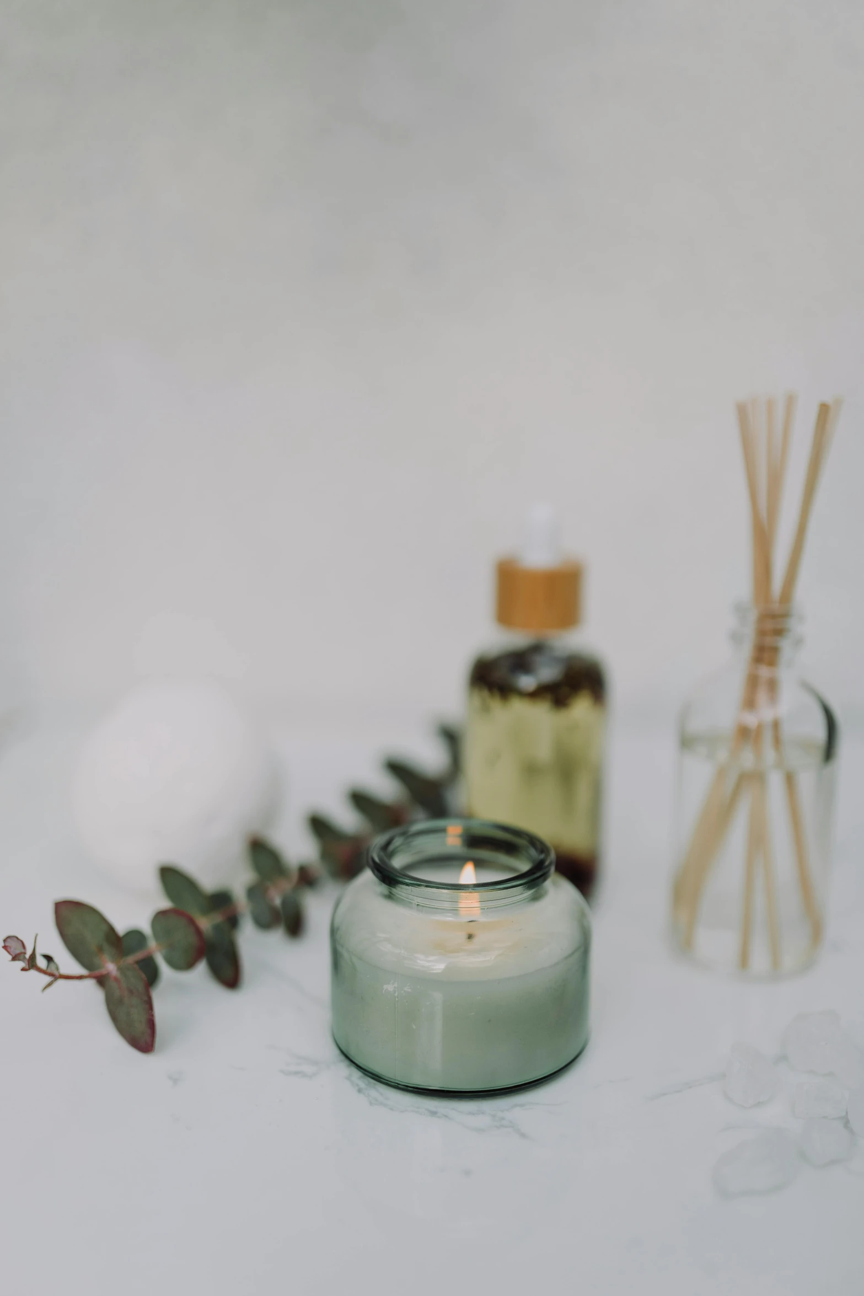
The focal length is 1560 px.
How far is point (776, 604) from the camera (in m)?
0.49
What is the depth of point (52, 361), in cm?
65.0
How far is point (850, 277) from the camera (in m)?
0.61
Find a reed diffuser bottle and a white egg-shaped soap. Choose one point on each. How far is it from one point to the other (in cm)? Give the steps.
Reed diffuser bottle: at (758, 750), depth ≈ 48.7 cm
White egg-shaped soap: at (173, 783), depth ≈ 51.3 cm
Difference in the image plane ≈ 18.7 cm
Depth difference = 51.3 − 48.7 = 2.6 cm
Straight-line distance = √(difference in the image plane² + depth difference²) = √(18.7² + 2.6²) = 18.9 cm
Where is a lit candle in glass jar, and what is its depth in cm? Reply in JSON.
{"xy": [460, 959], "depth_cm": 42.4}
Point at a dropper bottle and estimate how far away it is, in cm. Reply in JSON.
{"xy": [539, 706], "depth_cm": 52.5}
